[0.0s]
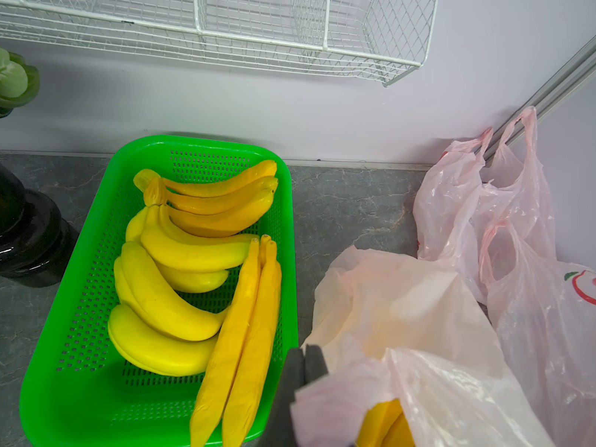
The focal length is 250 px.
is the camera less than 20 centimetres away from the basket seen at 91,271 No.
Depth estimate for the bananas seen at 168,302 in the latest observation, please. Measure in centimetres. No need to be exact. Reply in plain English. Maybe 29 centimetres.
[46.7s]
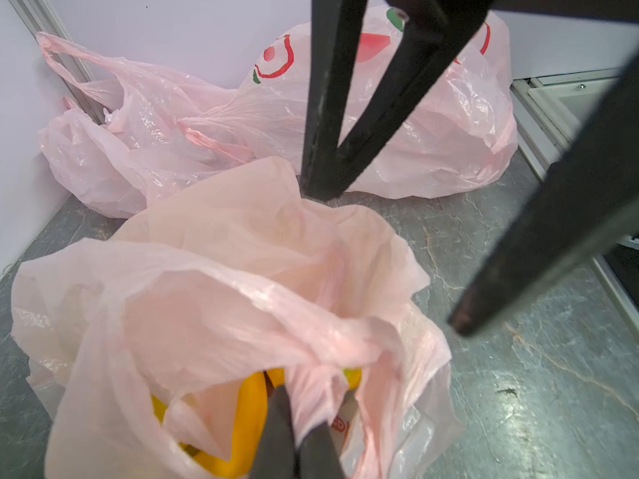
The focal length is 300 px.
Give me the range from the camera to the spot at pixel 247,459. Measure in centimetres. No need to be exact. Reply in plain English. It's 11 centimetres away.
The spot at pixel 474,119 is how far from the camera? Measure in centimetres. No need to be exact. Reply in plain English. It's about 31 centimetres away.
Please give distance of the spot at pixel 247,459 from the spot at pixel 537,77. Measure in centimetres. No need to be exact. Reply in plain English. Just about 68 centimetres.
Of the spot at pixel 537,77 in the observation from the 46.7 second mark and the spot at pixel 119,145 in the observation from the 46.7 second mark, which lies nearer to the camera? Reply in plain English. Looks like the spot at pixel 119,145 in the observation from the 46.7 second mark.
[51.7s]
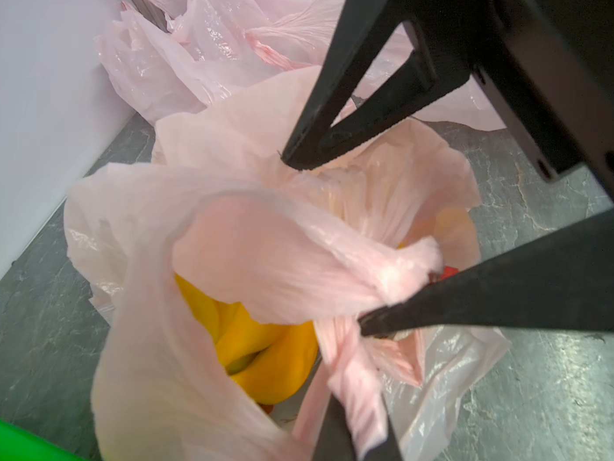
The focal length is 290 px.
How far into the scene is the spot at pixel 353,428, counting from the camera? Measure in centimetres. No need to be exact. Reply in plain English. 7 centimetres, roughly.
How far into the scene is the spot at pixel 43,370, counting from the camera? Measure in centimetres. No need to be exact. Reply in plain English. About 31 centimetres.
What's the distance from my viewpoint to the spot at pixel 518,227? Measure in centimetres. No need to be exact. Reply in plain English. I'd estimate 25 centimetres.
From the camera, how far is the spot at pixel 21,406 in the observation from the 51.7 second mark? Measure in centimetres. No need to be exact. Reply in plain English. Maybe 30 centimetres.
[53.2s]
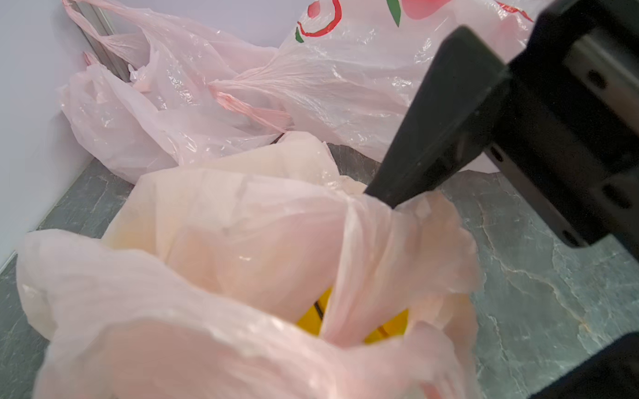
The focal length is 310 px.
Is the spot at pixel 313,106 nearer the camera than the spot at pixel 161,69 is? Yes.
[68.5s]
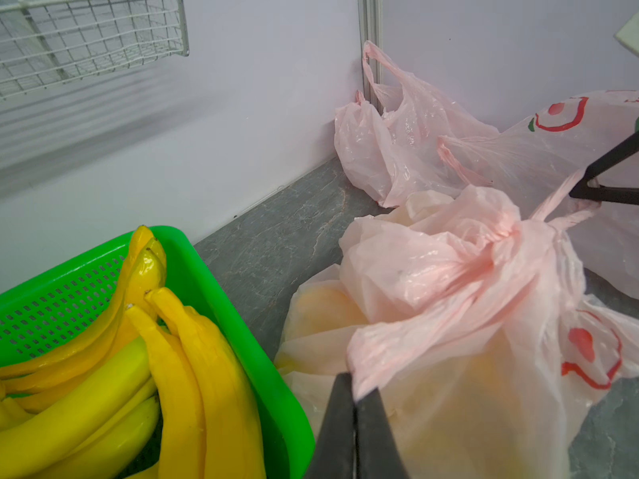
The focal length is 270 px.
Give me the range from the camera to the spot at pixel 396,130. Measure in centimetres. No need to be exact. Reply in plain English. Looks like 52 centimetres.
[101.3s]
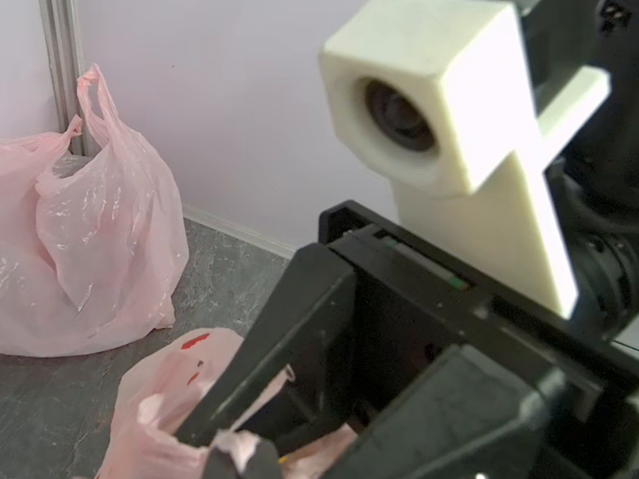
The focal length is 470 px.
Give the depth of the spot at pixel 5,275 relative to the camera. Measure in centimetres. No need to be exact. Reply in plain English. Somewhere near 48 centimetres.
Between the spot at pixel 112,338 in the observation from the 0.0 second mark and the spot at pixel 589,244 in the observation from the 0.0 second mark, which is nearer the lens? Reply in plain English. The spot at pixel 112,338 in the observation from the 0.0 second mark is nearer.
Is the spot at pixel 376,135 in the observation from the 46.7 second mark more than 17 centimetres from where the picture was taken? No.
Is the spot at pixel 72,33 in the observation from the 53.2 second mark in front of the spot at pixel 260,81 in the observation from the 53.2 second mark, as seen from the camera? No.
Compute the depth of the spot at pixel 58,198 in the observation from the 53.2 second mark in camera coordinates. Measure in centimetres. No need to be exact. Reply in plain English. 45 centimetres.
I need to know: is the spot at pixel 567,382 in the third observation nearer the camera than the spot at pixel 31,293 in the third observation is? Yes.
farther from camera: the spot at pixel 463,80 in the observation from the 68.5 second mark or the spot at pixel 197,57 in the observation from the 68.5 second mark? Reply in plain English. The spot at pixel 463,80 in the observation from the 68.5 second mark is farther.
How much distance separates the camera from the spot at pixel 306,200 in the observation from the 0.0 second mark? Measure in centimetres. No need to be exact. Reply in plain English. Looks like 52 centimetres.
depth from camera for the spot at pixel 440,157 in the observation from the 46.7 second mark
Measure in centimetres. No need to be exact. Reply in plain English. 34 centimetres or so.
